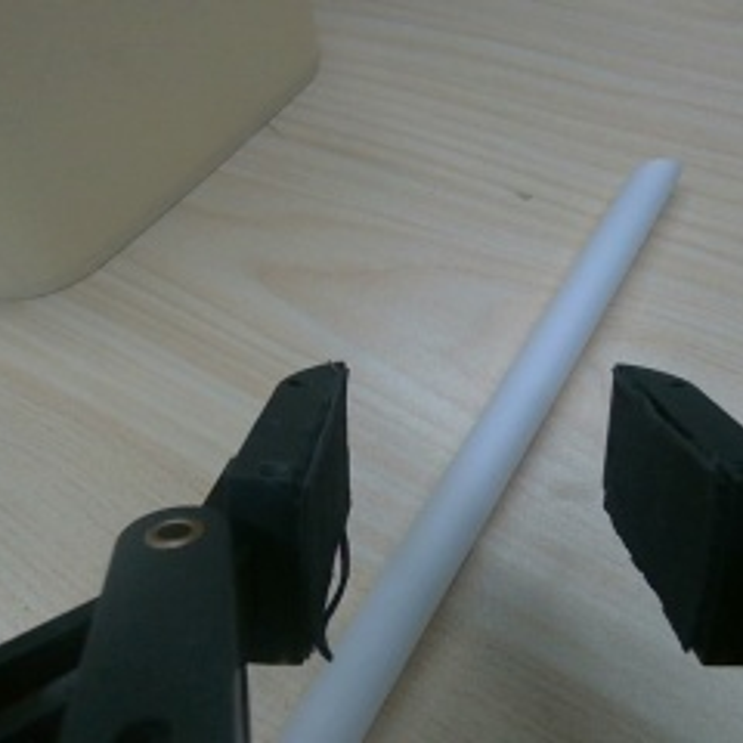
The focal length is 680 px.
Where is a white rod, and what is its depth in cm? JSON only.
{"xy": [509, 410], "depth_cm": 14.2}
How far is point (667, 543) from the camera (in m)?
0.079
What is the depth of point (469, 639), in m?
0.124
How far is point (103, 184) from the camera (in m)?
0.172
